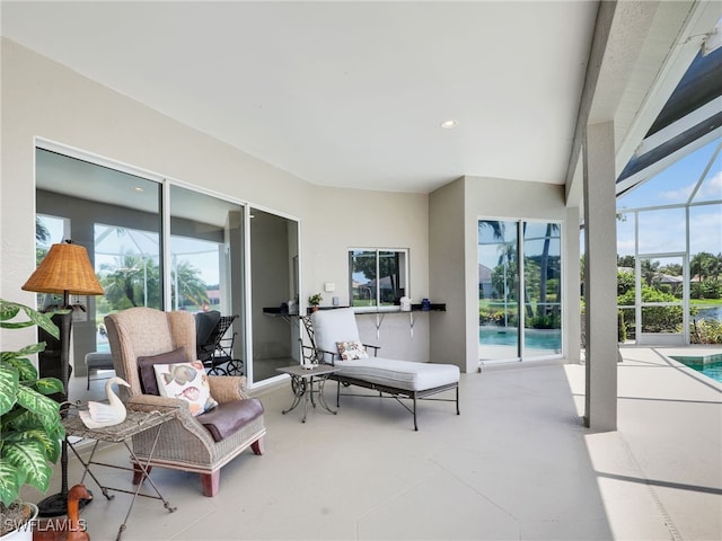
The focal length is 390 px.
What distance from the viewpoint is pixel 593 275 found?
3406 millimetres

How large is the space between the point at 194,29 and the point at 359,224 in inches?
163

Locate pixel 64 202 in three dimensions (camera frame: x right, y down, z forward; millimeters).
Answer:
(-2318, -534, 3055)

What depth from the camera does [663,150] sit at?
6707 millimetres

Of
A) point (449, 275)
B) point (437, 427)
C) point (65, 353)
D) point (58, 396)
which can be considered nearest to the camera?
point (65, 353)

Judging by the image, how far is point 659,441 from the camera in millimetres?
3158

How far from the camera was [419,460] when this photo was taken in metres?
2.87

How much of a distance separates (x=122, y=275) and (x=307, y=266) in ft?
9.31

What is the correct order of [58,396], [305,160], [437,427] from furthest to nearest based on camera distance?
[305,160], [437,427], [58,396]

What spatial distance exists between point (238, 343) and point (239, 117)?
2.59 m

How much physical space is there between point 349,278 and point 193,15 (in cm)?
441

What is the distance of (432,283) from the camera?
6.67 metres

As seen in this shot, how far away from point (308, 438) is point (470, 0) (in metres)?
3.40

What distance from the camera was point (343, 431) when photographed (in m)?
3.53

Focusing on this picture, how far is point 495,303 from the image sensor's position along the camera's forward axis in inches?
242

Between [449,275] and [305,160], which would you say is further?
[449,275]

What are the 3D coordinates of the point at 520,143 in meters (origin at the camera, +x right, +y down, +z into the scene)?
(1.91, -1.52, 4.68)

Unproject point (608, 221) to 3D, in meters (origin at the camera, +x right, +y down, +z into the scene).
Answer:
(2.16, -0.43, 3.40)

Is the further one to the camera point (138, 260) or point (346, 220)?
point (346, 220)

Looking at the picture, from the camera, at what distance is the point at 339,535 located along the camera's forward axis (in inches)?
78.8

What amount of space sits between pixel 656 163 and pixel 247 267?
303 inches

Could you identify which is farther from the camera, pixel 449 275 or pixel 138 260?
pixel 449 275

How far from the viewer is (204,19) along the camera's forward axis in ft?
7.99
